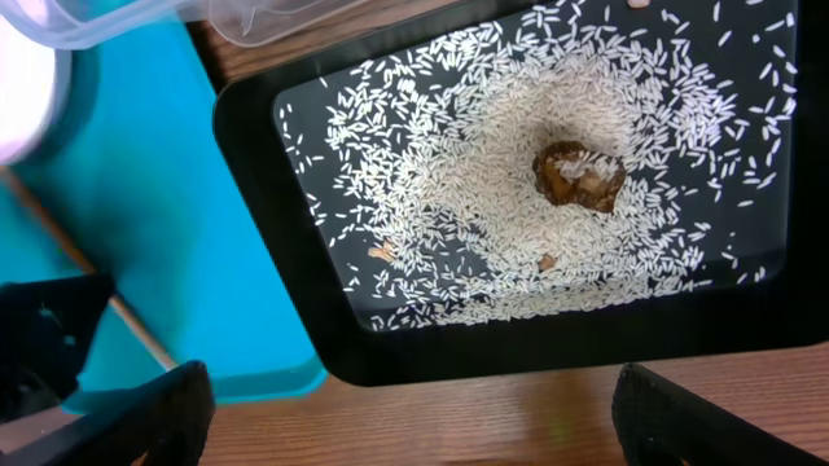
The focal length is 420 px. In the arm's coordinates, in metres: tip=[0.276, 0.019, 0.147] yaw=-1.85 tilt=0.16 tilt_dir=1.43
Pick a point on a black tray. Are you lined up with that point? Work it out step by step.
Black tray: at (760, 316)
Going straight down, the gripper lands at: (457, 176)
Offset right in the picture ≈ 0.163 m
Offset up in the picture ≈ -0.061 m
Picture right, in the arm's axes = (cos(yaw), sin(yaw)) = (cos(-1.85), sin(-1.85)) = (-0.276, -0.961)
Picture up, in the arm's axes = (-sin(yaw), cos(yaw)) = (0.961, -0.276)
Move = offset right * picture right + offset up * picture up = 0.163 * (-0.276, -0.961) + (-0.061) * (0.961, -0.276) = (-0.104, -0.140) m
Goal = tip + move = (0.276, 0.019) + (-0.104, -0.140) = (0.172, -0.121) m
Length of the move = sqrt((-0.104)^2 + (-0.140)^2) = 0.174 m
Lined up (within 0.02 m)? 0.174 >= 0.02, so no
